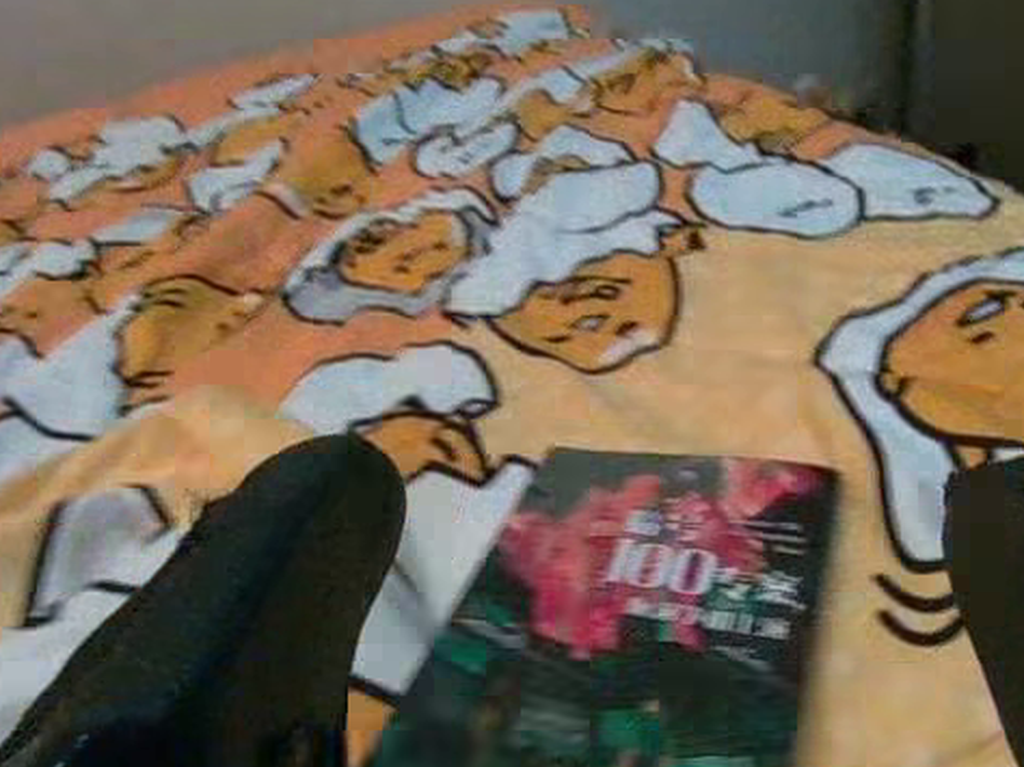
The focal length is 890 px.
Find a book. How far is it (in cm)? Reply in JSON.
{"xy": [634, 679], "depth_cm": 31.2}
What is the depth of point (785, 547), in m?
0.348
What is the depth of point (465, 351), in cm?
50.9
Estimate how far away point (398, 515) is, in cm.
10.6
